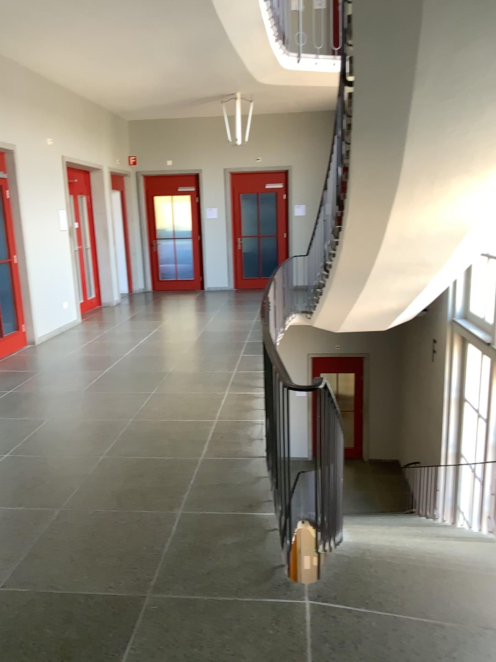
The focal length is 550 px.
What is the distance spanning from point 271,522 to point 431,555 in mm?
839

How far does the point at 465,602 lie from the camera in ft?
7.54

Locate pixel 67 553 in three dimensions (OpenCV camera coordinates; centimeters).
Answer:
(-87, 111, 267)

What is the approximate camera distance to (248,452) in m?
3.76

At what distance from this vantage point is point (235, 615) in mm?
2230

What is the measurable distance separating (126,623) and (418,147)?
3519mm

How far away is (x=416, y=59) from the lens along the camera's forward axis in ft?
10.6

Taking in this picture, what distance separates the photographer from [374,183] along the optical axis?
4477 mm

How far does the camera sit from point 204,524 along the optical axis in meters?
2.90

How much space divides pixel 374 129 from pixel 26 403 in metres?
3.61

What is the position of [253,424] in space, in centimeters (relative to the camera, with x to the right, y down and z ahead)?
(5, 78, 425)

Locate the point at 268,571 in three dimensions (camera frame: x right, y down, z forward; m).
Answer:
(0.10, 1.13, 2.50)

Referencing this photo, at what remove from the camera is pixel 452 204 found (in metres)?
4.70

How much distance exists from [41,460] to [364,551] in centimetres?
219

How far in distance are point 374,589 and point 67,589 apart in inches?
52.7

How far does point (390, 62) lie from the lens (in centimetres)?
330

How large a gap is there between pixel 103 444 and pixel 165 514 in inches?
42.9

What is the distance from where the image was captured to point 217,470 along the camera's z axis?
3.50 meters
